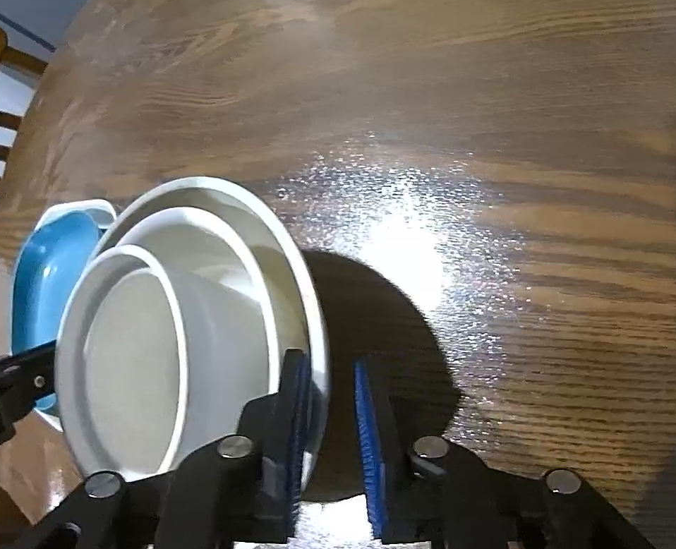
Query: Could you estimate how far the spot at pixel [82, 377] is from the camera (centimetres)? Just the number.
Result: 15
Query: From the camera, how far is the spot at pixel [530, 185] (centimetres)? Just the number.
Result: 15
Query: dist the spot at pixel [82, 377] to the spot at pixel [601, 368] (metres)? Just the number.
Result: 0.19
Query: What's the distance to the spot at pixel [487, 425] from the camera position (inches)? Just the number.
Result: 5
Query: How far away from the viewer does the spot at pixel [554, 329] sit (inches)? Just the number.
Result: 5
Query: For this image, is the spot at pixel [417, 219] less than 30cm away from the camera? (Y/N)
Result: Y
